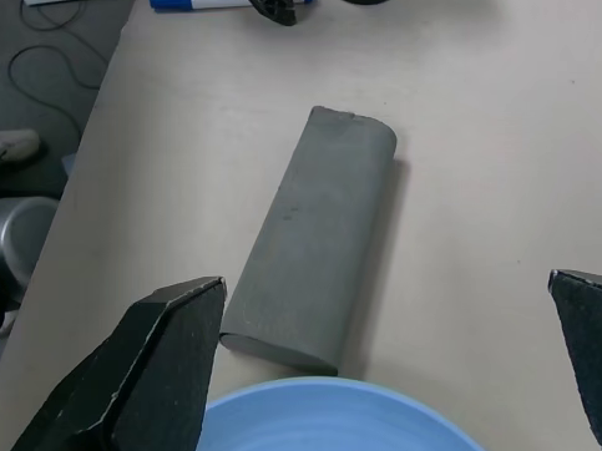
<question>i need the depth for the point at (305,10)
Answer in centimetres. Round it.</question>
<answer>38 centimetres</answer>
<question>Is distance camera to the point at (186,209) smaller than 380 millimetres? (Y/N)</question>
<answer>Y</answer>
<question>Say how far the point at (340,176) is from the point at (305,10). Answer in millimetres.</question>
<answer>178 millimetres</answer>
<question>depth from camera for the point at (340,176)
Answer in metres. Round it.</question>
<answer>0.27 metres</answer>
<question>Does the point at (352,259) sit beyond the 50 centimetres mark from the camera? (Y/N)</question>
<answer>N</answer>
